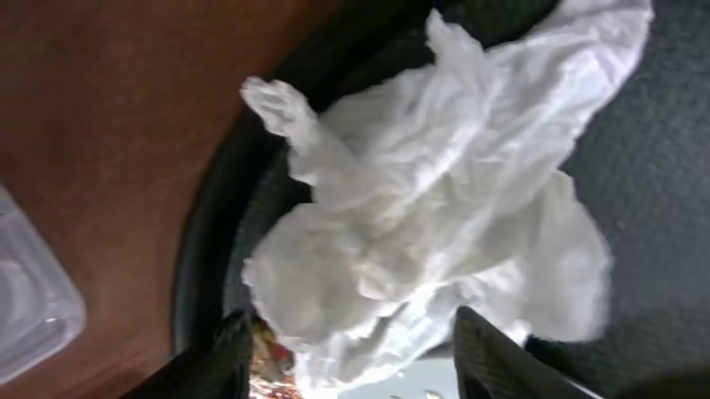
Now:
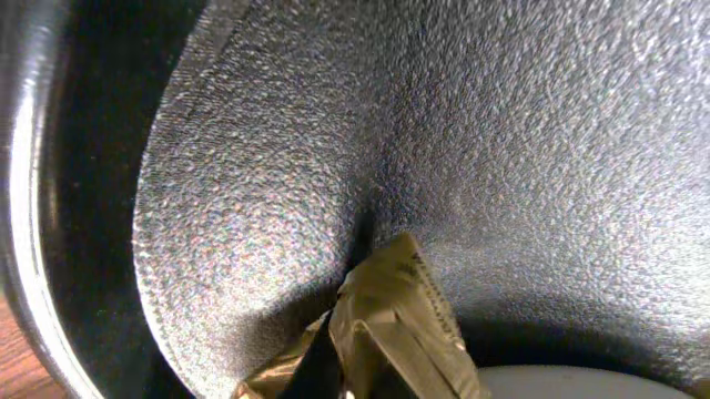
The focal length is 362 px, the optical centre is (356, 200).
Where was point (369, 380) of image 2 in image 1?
on the gripper
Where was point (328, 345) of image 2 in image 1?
on the gripper
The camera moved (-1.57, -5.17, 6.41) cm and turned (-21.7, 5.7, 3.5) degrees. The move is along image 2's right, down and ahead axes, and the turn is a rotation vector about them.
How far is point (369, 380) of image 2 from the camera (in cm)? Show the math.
In image 1: it moves with the camera, so can't triangulate
Estimated depth ≈ 6.0 cm
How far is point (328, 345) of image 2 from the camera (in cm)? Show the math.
In image 1: it moves with the camera, so can't triangulate
Estimated depth ≈ 7.2 cm
